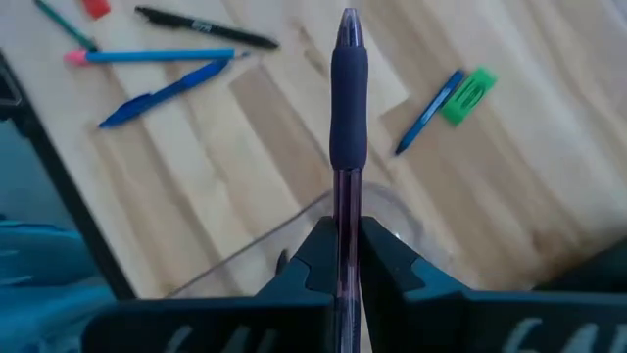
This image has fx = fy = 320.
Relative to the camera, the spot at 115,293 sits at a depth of 31 centimeters.
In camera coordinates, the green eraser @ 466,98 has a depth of 26 centimeters.
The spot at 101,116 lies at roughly 31 centimeters from the camera.
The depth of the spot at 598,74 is 26 centimeters.
